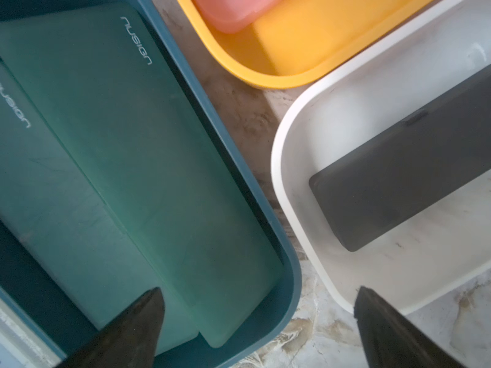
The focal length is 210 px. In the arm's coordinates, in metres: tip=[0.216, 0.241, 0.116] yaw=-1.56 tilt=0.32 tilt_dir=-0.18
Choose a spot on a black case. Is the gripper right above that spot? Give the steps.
Black case: pixel (490, 116)
Spot straight below the gripper: (257, 247)
Error right in the picture ≈ 0.188 m
Error up in the picture ≈ 0.090 m
Picture right, in the arm's axes = (cos(yaw), sin(yaw)) = (cos(-1.56), sin(-1.56)) = (0.011, -1.000)
Picture up, in the arm's axes = (-sin(yaw), cos(yaw)) = (1.000, 0.011)
Move = error right · picture right + error up · picture up = 0.188 · (0.011, -1.000) + 0.090 · (1.000, 0.011) = (0.092, -0.187) m
New position = tip + move = (0.216, 0.241) + (0.092, -0.187) = (0.308, 0.054) m
Length of the move = √(0.092² + (-0.187)²) = 0.208 m
Lined up (within 0.02 m)? 0.208 ≥ 0.02, so no
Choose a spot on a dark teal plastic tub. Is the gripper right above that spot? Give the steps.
Dark teal plastic tub: pixel (30, 292)
Spot straight below the gripper: (257, 247)
Error right in the picture ≈ -0.147 m
Error up in the picture ≈ -0.021 m
Picture right, in the arm's axes = (cos(yaw), sin(yaw)) = (cos(-1.56), sin(-1.56)) = (0.011, -1.000)
Picture up, in the arm's axes = (-sin(yaw), cos(yaw)) = (1.000, 0.011)
Move = error right · picture right + error up · picture up = -0.147 · (0.011, -1.000) + (-0.021) · (1.000, 0.011) = (-0.023, 0.147) m
New position = tip + move = (0.216, 0.241) + (-0.023, 0.147) = (0.193, 0.388) m
Length of the move = √((-0.023)² + 0.147²) = 0.149 m
Lined up (within 0.02 m)? 0.149 ≥ 0.02, so no
